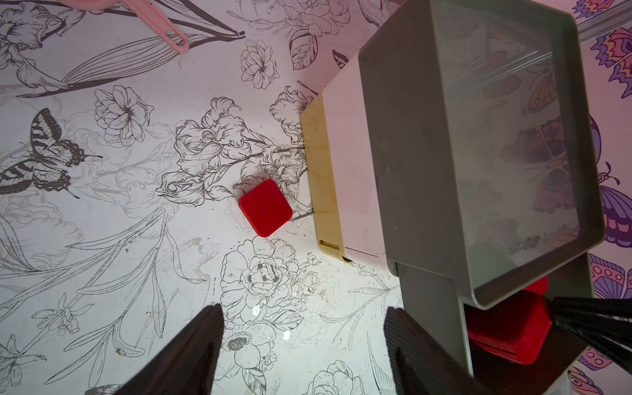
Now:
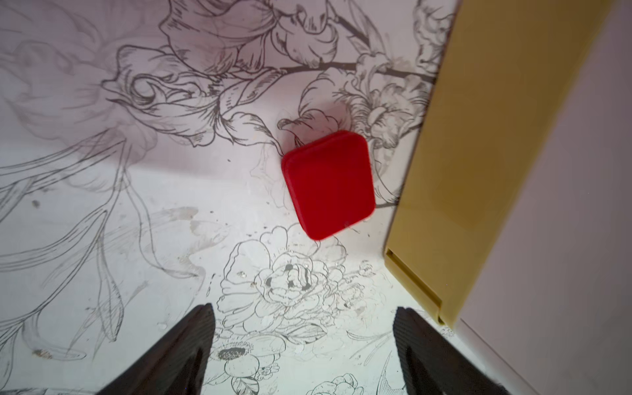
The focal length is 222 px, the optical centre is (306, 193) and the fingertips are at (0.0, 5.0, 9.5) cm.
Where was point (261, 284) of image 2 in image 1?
[245, 281]
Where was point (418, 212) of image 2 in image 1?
[329, 213]
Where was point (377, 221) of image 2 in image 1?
[306, 225]
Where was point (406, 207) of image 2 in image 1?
[319, 212]
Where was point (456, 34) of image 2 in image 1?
[304, 128]
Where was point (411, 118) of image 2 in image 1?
[300, 166]
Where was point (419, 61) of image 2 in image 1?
[293, 142]
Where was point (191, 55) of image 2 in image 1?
[190, 169]
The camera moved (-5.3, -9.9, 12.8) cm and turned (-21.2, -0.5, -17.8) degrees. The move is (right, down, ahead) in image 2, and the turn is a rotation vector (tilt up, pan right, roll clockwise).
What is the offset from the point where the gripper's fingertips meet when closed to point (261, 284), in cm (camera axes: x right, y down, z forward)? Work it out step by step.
Same point in image 1: (245, 281)
Lens distortion: small
Corrected for the turn = (245, 281) rotated by (21.2, 0.5, 17.8) degrees = (240, 175)
Parallax in y = 175 - 284 = -109 px
Pixels from centre = 175 - 193 = -18 px
Depth = (focal length × move down - pixels from centre × move ahead) / parallax = (222 × (-9.9) - (-18) × 12.8) / (-109) = (-2197.8 - (-230.4)) / (-109) = -1967.4 / (-109) = 18.0 cm
Right of the camera ≈ -3.6 cm
Down from the camera ≈ 6.9 cm
Offset = (right, down, depth) - fingertips = (-3.6, 6.9, 18.0) - (0.0, 5.0, 9.5) = (-3.6, 1.9, 8.5) cm
If I closed now, would that point be between the fingertips? no
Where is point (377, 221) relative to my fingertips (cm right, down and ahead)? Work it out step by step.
Same point in image 1: (306, 225)
Lens distortion: small
Corrected for the turn = (306, 225) rotated by (21.2, 0.5, 17.8) degrees = (311, 142)
Parallax in y = 142 - 221 = -79 px
Pixels from centre = 142 - 193 = -51 px
Depth = (focal length × move down - pixels from centre × move ahead) / parallax = (222 × (-9.9) - (-51) × 12.8) / (-79) = (-2197.8 - (-652.8)) / (-79) = -1545 / (-79) = 19.6 cm
Right of the camera ≈ 6.3 cm
Down from the camera ≈ 2.3 cm
Offset = (right, down, depth) - fingertips = (6.3, 2.3, 19.6) - (0.0, 5.0, 9.5) = (6.3, -2.7, 10.1) cm
If I closed now, would that point be between the fingertips? no
